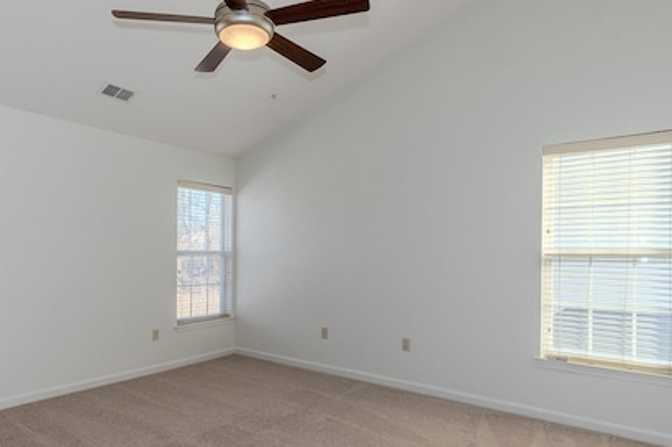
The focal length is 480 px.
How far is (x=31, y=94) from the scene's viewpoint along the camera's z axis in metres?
3.53

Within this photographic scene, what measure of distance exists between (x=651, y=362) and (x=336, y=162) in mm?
3057

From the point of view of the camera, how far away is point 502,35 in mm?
4136

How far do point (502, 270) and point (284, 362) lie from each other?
254cm

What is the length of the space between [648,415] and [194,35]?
4.18 m

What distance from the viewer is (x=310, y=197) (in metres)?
5.14

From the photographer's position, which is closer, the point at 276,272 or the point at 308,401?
the point at 308,401

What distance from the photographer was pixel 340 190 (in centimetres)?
495

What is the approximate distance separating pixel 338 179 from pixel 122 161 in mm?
2152

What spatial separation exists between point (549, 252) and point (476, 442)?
155 cm

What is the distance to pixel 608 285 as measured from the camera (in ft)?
12.0

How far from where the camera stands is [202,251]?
17.5ft

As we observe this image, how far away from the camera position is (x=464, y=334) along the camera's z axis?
416cm

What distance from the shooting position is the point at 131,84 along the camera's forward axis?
382 cm

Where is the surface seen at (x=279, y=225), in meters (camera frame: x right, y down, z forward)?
(-0.66, 0.03, 5.35)

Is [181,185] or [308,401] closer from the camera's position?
[308,401]

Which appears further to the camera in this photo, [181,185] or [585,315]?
[181,185]

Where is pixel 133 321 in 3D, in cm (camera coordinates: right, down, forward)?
(-203, 98, 448)

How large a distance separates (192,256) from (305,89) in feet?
7.17

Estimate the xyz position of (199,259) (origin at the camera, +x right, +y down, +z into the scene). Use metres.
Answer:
(-1.59, 0.42, 5.31)

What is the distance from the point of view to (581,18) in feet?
12.6
